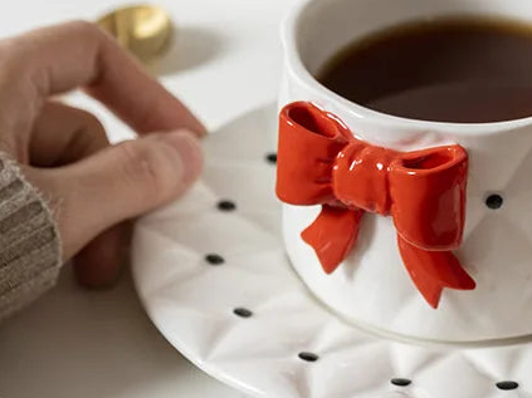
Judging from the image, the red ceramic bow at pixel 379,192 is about 6.0 cm long.
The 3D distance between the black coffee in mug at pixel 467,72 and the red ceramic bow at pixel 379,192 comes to 6.8 cm.
